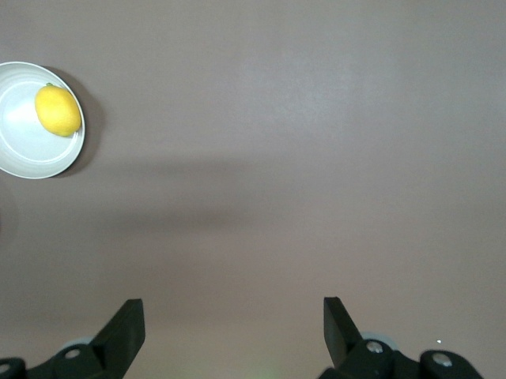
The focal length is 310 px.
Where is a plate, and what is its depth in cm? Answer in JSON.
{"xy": [34, 153], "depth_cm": 56.4}
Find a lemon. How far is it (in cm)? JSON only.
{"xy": [57, 108], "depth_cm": 49.9}
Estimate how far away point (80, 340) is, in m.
0.665
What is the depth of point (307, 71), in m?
0.537
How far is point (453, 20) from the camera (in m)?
0.518
